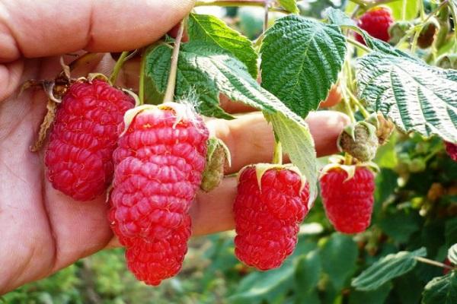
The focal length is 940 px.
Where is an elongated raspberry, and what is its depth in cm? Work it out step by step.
Pixel: (158, 171)
Edge pixels: (138, 236), (177, 104)
Size in pixels = sqrt((177 - 138)^2 + (236 - 104)^2) = 138 px
Actual size: about 4.0 cm
Depth = focal length * actual size / size in pixels = 940 * 4.0 / 138 = 27.2 cm
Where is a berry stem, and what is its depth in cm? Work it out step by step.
Pixel: (174, 64)
Edge pixels: (167, 102), (183, 19)
Size in pixels = sqrt((183 - 167)^2 + (102 - 19)^2) = 85 px
Actual size: about 2.6 cm
Depth = focal length * actual size / size in pixels = 940 * 2.6 / 85 = 28.8 cm
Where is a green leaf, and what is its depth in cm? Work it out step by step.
Pixel: (302, 61)
Edge pixels: (294, 111), (308, 19)
Size in pixels = sqrt((308 - 294)^2 + (111 - 19)^2) = 93 px
Actual size: about 2.9 cm
Depth = focal length * actual size / size in pixels = 940 * 2.9 / 93 = 29.3 cm
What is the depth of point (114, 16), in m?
0.316
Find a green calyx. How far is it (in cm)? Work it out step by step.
Pixel: (273, 166)
Edge pixels: (241, 169), (305, 178)
Size in pixels = sqrt((305 - 241)^2 + (178 - 169)^2) = 65 px
Actual size: about 2.2 cm
Depth = focal length * actual size / size in pixels = 940 * 2.2 / 65 = 31.8 cm
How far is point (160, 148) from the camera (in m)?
0.274
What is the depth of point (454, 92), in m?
0.283
